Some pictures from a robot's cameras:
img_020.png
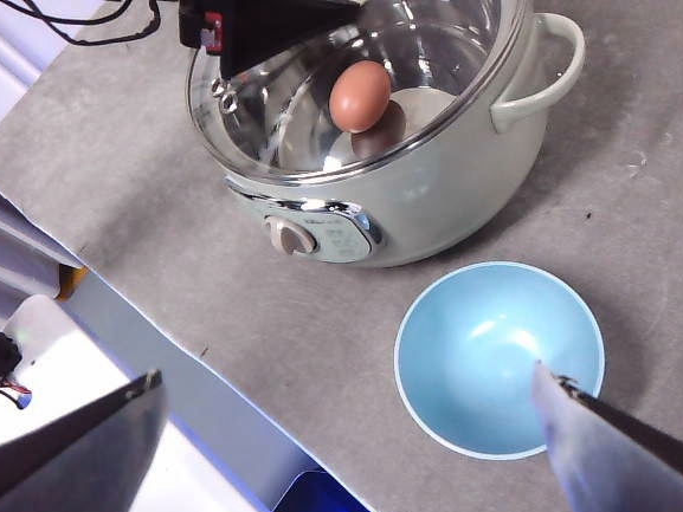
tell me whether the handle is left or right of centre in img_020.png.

Right.

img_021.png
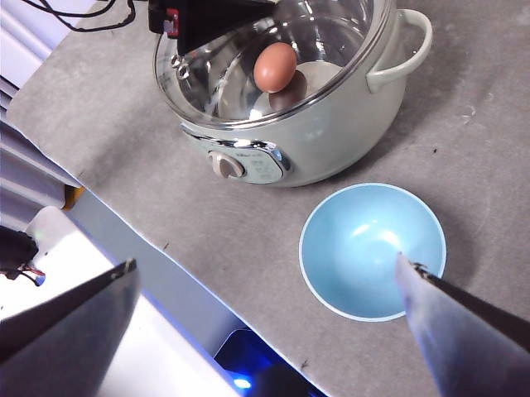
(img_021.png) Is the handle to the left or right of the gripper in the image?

Right.

